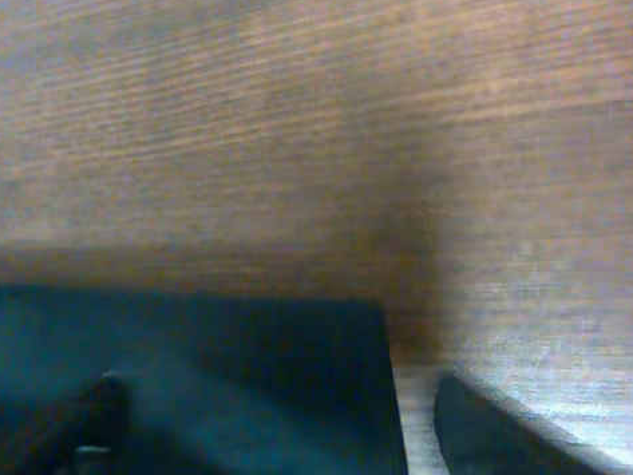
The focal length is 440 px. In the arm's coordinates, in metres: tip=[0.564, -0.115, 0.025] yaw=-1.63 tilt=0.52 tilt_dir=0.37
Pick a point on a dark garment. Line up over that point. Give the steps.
Dark garment: pixel (257, 375)
Going straight down, the gripper lands at: (299, 363)
Error right in the image ≈ -0.012 m
Error up in the image ≈ -0.004 m
Image right, in the arm's axes = (cos(yaw), sin(yaw)) = (cos(-1.63), sin(-1.63)) = (-0.059, -0.998)
Image up, in the arm's axes = (-sin(yaw), cos(yaw)) = (0.998, -0.059)
Move = error right · image right + error up · image up = -0.012 · (-0.059, -0.998) + (-0.004) · (0.998, -0.059) = (-0.003, 0.012) m
Goal = tip + move = (0.564, -0.115) + (-0.003, 0.012) = (0.561, -0.103) m
Distance to move = √((-0.003)² + 0.012²) = 0.012 m
Lined up already (within 0.02 m)? 0.012 < 0.02, so yes
